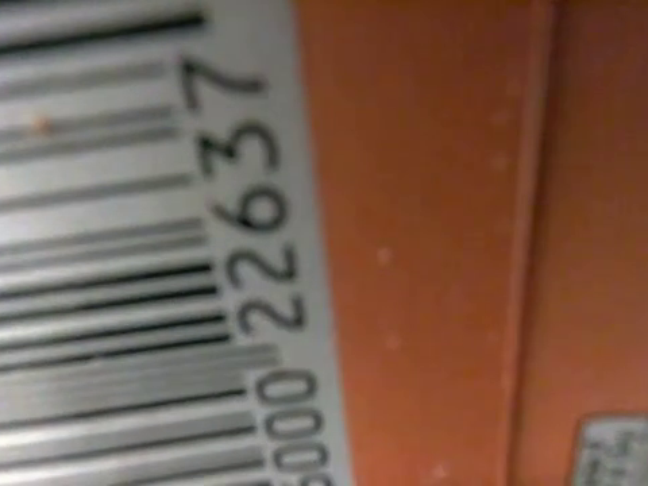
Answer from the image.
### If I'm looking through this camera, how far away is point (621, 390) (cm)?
6.2 cm

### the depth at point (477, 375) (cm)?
6.1 cm

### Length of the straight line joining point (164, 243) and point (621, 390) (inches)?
2.5 in

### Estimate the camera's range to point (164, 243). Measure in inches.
2.0 in

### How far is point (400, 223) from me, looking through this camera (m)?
0.052 m

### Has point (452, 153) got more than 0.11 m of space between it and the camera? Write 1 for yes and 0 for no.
0

